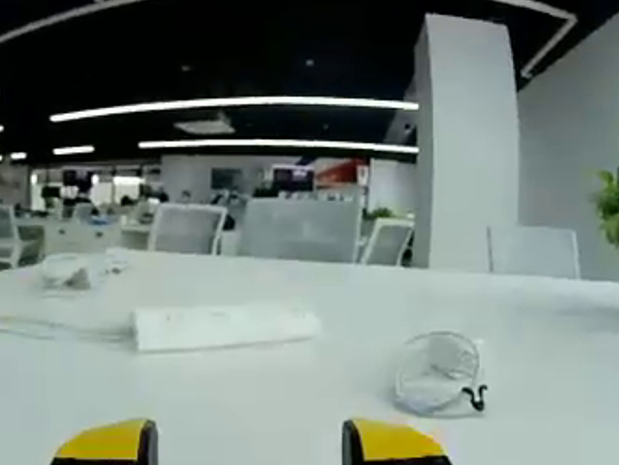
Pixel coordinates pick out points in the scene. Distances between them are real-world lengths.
### Checking: how far is the point at [93, 190] from the point at [69, 380]?
511cm.

### Checking: how far is the point at [404, 276] from the point at [387, 79]?
364cm.

### Checking: how far is the point at [270, 410] from the point at [456, 129]?
281cm.

### Guess how far the point at [387, 79] is from the lens.
408cm.

### Who is nearer to the camera, the point at [456, 129] or the point at [404, 276]?
The point at [404, 276].

### Do you think the point at [93, 190] or the point at [270, 410] is closer to the camera?
The point at [270, 410].

### Tell me whether the point at [69, 380] is closer to the camera than the point at [432, 198].
Yep.

